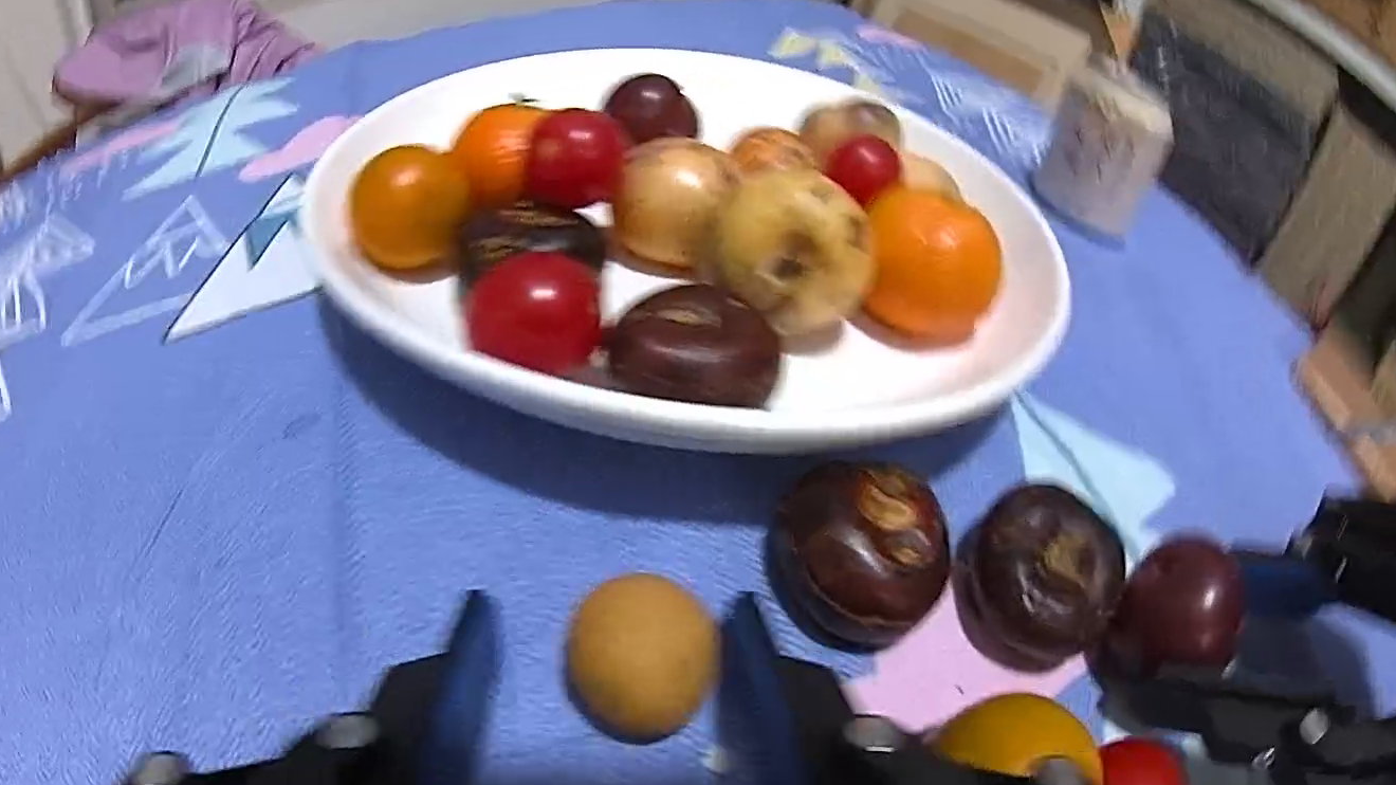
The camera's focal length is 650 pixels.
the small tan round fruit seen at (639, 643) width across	2.7 centimetres.
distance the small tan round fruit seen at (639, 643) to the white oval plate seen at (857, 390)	10.0 centimetres.
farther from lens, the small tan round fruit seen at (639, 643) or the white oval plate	The white oval plate.
